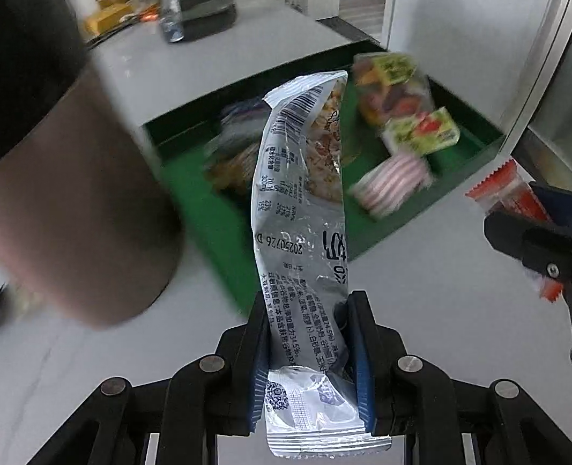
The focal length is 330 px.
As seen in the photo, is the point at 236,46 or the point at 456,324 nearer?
the point at 456,324

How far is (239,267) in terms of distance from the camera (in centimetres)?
25.0

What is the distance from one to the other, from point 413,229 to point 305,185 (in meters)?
0.168

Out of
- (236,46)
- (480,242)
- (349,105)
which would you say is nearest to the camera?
(480,242)

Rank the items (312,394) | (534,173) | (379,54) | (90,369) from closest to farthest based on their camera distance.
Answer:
(312,394)
(90,369)
(379,54)
(534,173)

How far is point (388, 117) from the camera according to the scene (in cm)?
27.9

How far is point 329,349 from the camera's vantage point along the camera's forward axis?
98 mm

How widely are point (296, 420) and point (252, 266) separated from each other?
0.515 feet

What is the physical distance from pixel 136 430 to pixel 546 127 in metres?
1.613

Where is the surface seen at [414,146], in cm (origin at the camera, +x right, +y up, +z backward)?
(11.5, 7.7, -27.3)

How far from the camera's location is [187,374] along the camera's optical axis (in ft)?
0.248

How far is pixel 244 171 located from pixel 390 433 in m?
0.185

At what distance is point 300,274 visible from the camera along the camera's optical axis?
4.33 inches

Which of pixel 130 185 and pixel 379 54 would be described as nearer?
pixel 130 185

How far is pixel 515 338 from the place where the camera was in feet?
0.668

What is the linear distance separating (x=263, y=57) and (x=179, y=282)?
12.97 inches

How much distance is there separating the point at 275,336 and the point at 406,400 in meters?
0.045

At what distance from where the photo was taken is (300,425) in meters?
0.100

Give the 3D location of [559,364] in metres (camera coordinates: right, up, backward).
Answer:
(0.222, -0.114, -0.184)

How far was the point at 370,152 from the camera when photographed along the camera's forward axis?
0.993 ft

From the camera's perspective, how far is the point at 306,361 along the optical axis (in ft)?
0.312

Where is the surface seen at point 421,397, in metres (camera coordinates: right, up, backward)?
(0.031, -0.039, -0.066)

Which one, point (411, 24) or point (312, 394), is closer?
point (312, 394)
